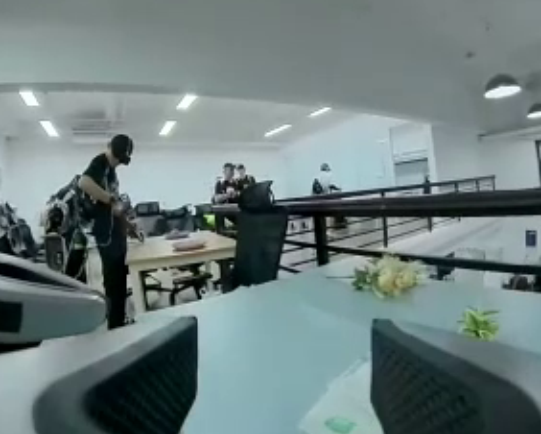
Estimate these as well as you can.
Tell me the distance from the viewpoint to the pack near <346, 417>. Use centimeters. ~32.2 cm
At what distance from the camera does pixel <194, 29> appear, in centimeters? ~247.8 cm
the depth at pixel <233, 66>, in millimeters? ~2728 mm
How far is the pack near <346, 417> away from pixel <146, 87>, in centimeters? ~281.3 cm
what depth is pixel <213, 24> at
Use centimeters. ~254.6 cm
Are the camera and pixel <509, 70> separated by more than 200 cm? yes
